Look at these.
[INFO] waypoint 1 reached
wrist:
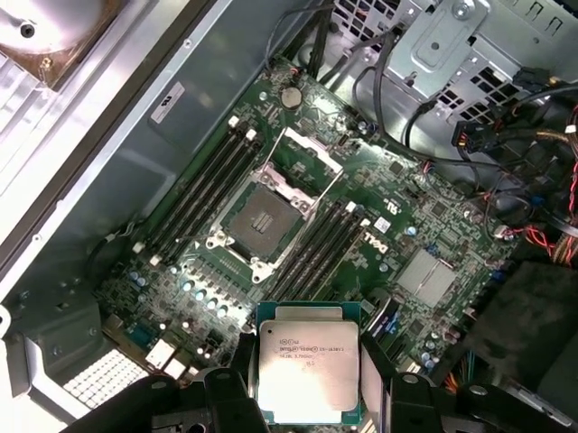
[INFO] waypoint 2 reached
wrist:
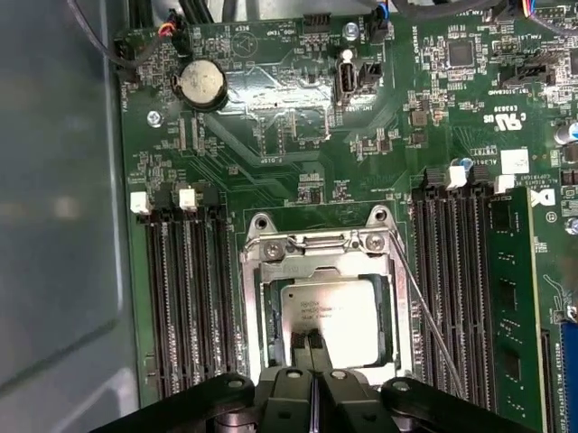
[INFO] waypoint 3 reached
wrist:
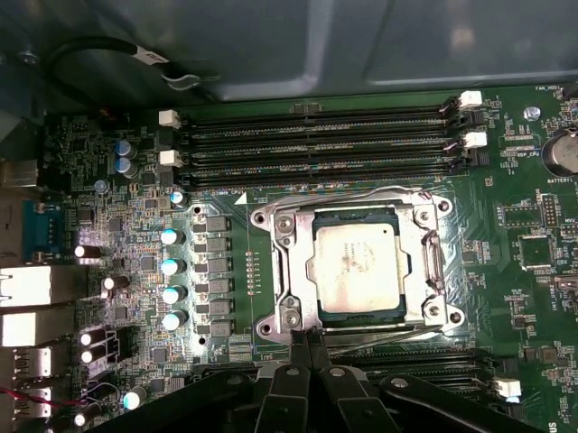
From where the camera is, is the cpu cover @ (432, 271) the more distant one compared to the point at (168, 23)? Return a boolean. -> True
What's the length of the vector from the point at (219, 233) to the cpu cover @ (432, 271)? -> 106 millimeters.
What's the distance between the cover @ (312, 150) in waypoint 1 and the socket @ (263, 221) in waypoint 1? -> 84 millimeters.
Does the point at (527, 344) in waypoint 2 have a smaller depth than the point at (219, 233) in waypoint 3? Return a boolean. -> True
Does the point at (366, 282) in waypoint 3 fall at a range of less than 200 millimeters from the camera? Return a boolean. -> True
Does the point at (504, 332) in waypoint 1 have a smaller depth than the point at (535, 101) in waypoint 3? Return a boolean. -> False
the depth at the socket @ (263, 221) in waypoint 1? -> 344 millimeters.
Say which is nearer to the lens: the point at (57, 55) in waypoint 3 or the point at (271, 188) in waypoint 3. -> The point at (57, 55) in waypoint 3.
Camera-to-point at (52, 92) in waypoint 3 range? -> 161 millimeters.
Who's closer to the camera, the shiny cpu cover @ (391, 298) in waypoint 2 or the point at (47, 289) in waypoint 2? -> The point at (47, 289) in waypoint 2.
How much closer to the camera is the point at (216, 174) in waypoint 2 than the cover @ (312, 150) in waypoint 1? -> 182 millimeters.
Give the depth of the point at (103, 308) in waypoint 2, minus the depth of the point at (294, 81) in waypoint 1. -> -205 millimeters.
